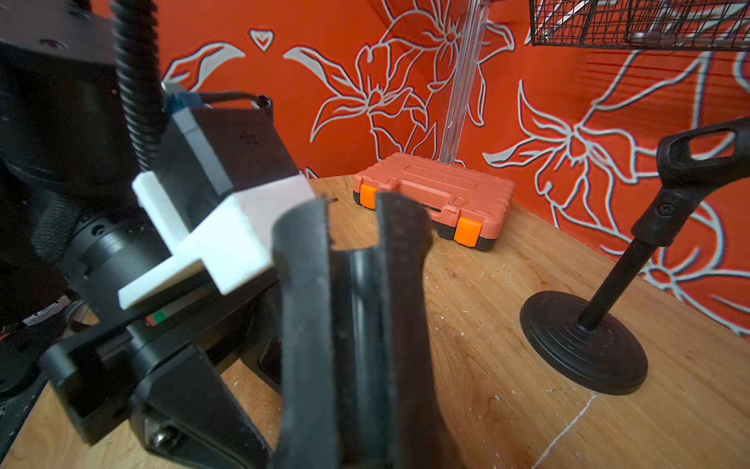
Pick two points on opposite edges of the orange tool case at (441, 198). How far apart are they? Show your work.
True size ~ 26.6 cm
Endpoints: (359, 173), (505, 218)
Size in the image = sqrt((505 - 359)**2 + (218 - 173)**2) = 153 px
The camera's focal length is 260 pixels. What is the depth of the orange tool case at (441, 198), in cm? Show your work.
Depth = focal length * true size / size in the image = 260 * 26.6 / 153 = 45.2 cm
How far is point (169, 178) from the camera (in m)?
0.08
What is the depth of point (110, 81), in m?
0.10
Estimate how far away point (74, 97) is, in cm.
10.2
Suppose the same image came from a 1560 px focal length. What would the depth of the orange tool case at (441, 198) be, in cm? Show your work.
Depth = focal length * true size / size in the image = 1560 * 26.6 / 153 = 271.2 cm
